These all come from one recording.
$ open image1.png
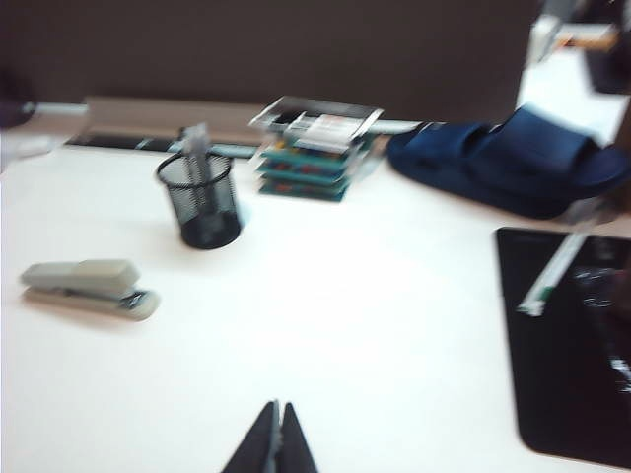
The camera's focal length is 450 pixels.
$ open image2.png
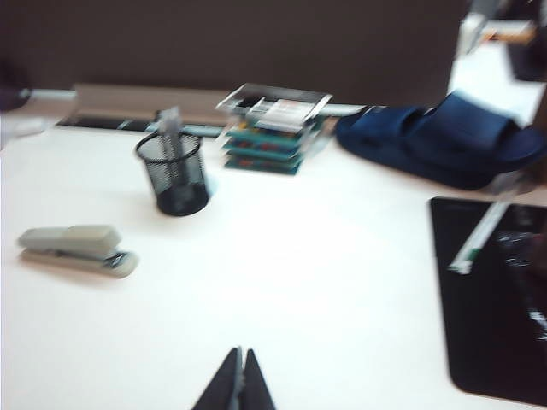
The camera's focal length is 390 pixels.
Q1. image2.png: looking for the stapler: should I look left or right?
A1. left

